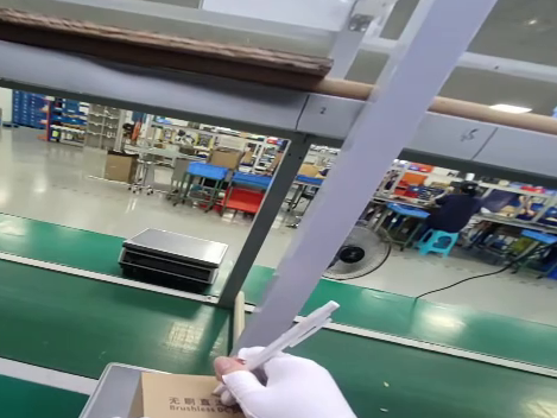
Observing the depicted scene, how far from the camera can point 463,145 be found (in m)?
0.43

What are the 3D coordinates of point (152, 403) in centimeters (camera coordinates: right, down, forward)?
(-9.1, 19.8, 24.1)

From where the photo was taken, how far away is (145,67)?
0.37 meters

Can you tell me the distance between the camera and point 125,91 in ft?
1.24

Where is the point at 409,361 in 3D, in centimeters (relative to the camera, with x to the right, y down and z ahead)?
(30.7, 47.5, 91.3)

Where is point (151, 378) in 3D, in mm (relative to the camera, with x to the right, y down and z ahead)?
(-104, 190, 274)

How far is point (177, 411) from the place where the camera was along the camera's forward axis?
0.24 meters

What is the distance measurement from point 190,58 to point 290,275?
0.28 metres

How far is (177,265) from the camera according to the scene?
91.7 cm

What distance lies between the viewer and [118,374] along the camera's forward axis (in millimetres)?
375

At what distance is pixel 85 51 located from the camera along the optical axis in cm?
36.4

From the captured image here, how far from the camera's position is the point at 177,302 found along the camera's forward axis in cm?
84.8

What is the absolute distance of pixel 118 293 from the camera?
0.78 m
